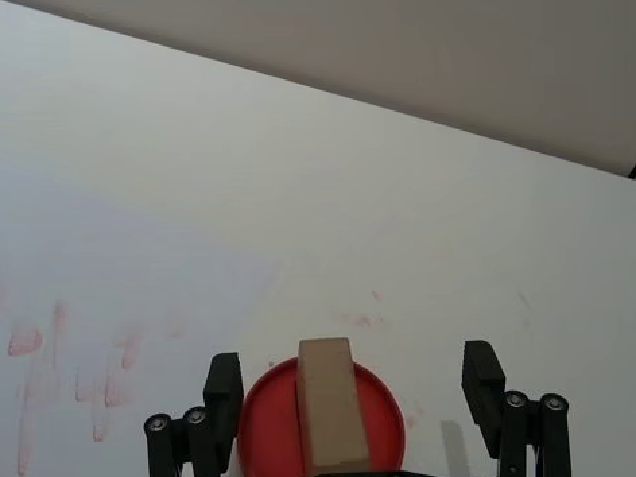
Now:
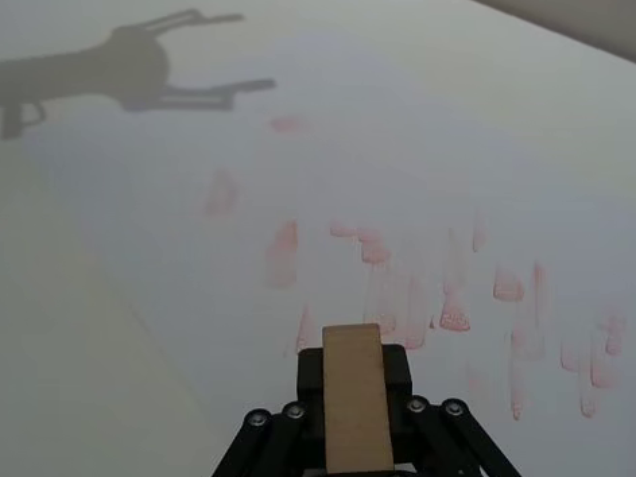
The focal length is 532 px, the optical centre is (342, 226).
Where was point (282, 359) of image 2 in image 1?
out of view
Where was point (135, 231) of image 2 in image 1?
out of view
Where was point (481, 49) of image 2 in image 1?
[114, 78]
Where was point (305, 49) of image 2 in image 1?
out of view
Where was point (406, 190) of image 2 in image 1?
[21, 240]
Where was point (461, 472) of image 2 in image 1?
on the gripper
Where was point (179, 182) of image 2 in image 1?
out of view
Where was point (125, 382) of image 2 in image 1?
out of view
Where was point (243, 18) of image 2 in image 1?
out of view
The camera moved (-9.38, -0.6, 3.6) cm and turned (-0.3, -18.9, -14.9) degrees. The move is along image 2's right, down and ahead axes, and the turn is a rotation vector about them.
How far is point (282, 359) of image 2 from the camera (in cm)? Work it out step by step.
Same point in image 1: out of view, so can't triangulate
Depth by eye ~ 19.8 cm
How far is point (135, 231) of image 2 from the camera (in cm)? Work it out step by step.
Same point in image 1: out of view, so can't triangulate
Depth by eye ~ 23.7 cm
